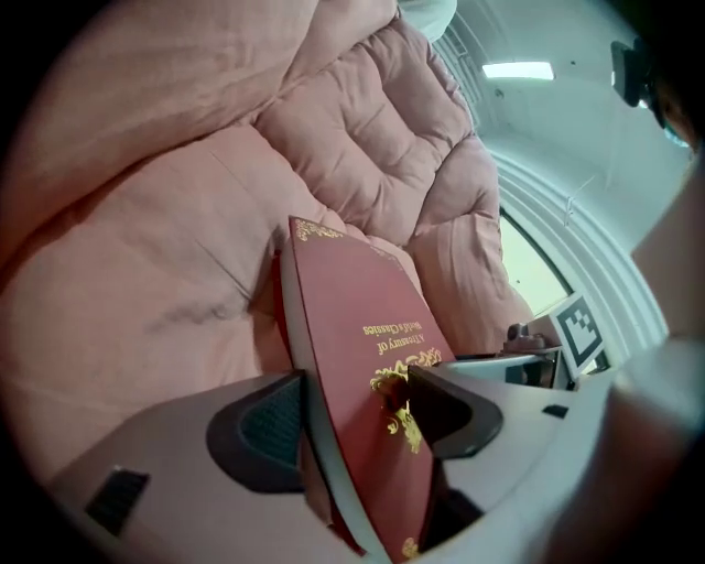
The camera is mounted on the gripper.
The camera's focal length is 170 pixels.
What depth would a depth sensor at the camera report for pixel column 291, row 164, in inches? Round it. Use a full sentence.
Answer:
The depth at pixel column 291, row 164 is 7 in.
If I'm looking through this camera, how far away is pixel column 354, row 156, in inches? Round it. Use a full sentence.
Answer:
From the viewpoint of this photo, pixel column 354, row 156 is 9 in away.
What's the distance to pixel column 334, row 149 from the camera position, in inches? Round it. Use a full sentence.
Answer:
The depth of pixel column 334, row 149 is 8 in.
Is pixel column 295, row 418 out past 1 in from the camera? (Y/N)
Answer:
Y
